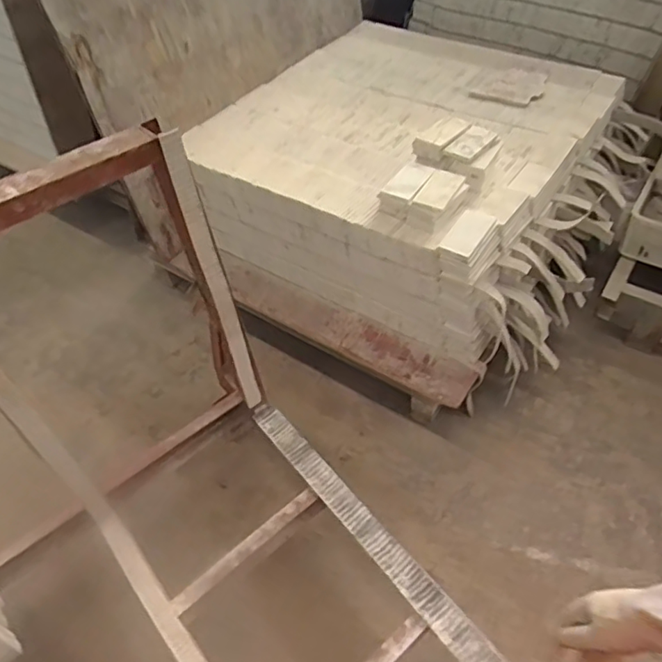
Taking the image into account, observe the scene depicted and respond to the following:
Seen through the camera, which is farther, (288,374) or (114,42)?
(288,374)

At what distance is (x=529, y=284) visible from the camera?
1.424 m

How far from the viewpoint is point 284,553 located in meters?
1.221

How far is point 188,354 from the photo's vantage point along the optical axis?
1.683m

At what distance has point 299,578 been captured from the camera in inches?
47.83

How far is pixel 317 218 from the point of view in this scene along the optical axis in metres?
1.351

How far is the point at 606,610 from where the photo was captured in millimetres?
574

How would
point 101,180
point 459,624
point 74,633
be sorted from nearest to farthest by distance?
point 101,180 < point 459,624 < point 74,633

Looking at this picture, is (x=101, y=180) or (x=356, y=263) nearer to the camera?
(x=101, y=180)

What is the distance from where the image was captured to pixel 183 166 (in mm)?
886

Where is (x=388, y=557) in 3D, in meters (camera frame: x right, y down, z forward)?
(0.110, 0.434, 1.075)

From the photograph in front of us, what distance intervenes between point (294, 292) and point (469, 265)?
56.7 centimetres

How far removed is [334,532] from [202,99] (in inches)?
46.72

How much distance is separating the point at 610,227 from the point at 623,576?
2.730ft

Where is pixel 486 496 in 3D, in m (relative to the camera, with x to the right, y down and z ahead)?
(0.369, 0.391, 1.324)

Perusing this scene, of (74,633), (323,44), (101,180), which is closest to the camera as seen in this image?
(101,180)

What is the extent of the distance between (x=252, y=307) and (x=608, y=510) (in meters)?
1.009

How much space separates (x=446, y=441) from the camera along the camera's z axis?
55.80 inches

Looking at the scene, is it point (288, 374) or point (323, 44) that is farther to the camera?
point (323, 44)

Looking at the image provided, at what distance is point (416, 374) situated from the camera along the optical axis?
134.0 cm

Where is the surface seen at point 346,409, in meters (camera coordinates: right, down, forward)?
(0.043, 0.215, 1.523)

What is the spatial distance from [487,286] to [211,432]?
2.398 ft

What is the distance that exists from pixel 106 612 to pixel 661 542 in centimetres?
121.3
